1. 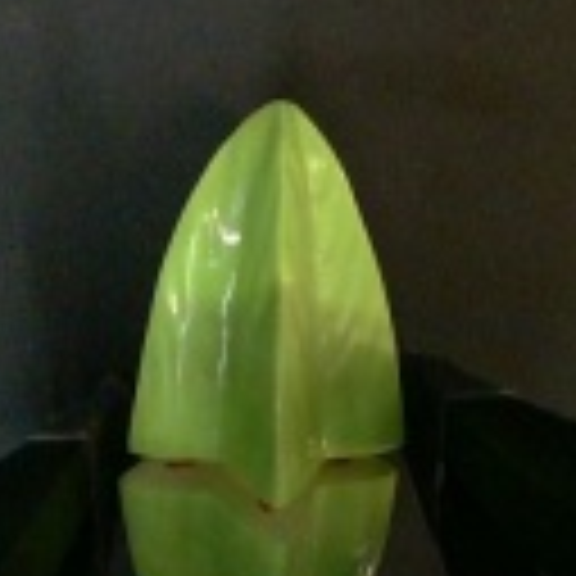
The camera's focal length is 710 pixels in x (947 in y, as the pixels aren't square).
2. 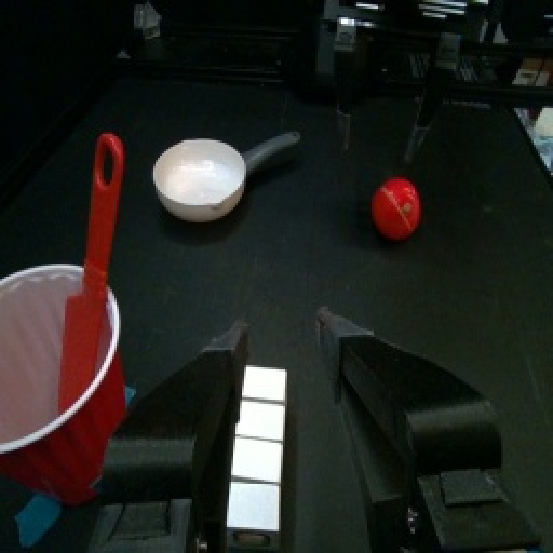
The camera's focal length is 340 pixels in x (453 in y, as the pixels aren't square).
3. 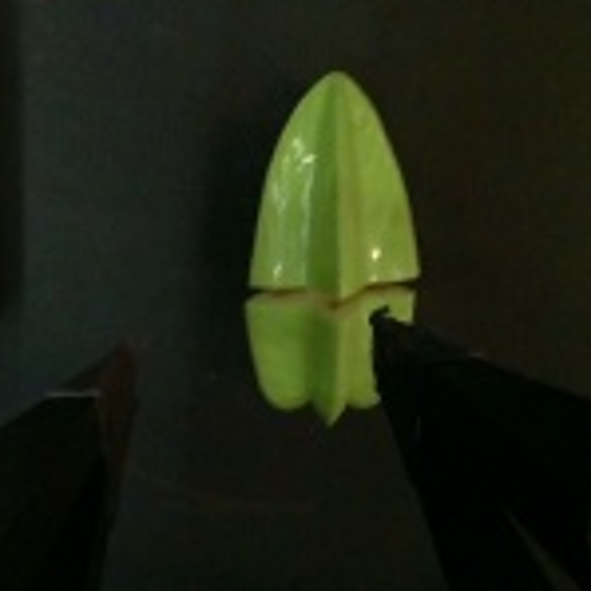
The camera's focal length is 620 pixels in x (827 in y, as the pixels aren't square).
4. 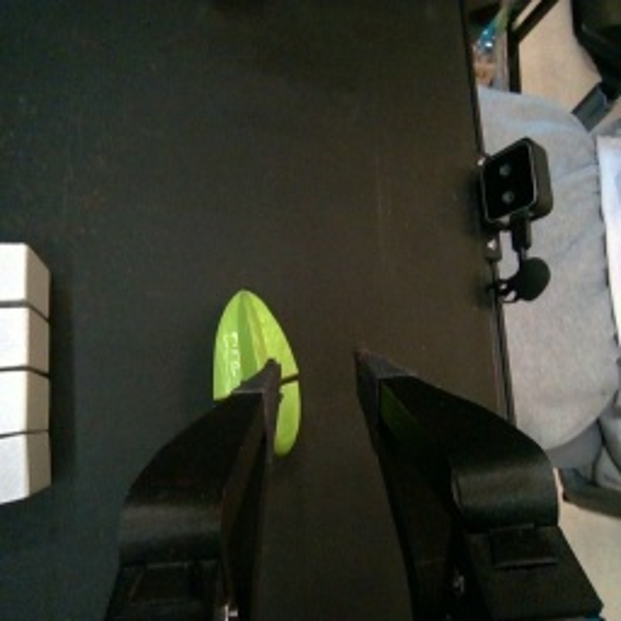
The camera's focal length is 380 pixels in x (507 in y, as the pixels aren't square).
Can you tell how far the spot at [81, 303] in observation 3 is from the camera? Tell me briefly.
Around 22.2 centimetres.

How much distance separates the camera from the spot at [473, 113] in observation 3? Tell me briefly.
It's about 22.8 centimetres away.

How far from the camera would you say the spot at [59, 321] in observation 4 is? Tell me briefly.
I'd estimate 22.5 centimetres.

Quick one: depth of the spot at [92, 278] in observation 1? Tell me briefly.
Depth: 14.9 centimetres.

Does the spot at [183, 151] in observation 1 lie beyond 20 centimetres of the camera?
no

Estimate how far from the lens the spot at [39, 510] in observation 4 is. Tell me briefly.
Roughly 20.9 centimetres from the viewpoint.

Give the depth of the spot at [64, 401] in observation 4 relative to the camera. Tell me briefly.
Its depth is about 22.0 centimetres.

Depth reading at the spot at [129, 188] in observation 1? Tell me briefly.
14.6 centimetres, roughly.

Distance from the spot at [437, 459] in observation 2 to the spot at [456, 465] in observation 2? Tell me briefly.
Best guess: 0.4 centimetres.

